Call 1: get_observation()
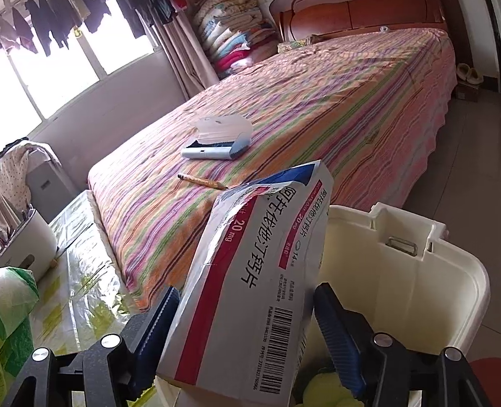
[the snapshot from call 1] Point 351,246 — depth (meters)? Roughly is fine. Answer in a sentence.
The camera sees point 351,246 at a depth of 0.2 metres.
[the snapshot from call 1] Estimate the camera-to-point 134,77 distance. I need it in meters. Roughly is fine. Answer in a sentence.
Point 134,77 appears at a camera distance of 2.4 metres.
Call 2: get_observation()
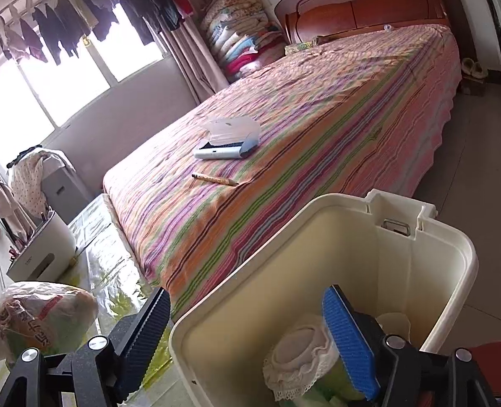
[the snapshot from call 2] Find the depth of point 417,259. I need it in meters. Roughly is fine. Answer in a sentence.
From the lens, point 417,259 is about 0.2 metres away.
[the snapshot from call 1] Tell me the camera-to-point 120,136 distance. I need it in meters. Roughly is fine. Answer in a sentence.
Along the camera's viewing axis, point 120,136 is 2.4 metres out.
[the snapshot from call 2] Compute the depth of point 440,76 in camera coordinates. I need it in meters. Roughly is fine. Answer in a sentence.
Along the camera's viewing axis, point 440,76 is 0.8 metres out.
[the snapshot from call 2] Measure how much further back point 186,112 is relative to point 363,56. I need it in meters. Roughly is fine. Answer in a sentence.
The extra depth of point 186,112 over point 363,56 is 2.0 metres.
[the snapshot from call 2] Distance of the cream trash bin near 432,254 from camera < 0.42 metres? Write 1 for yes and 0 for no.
1
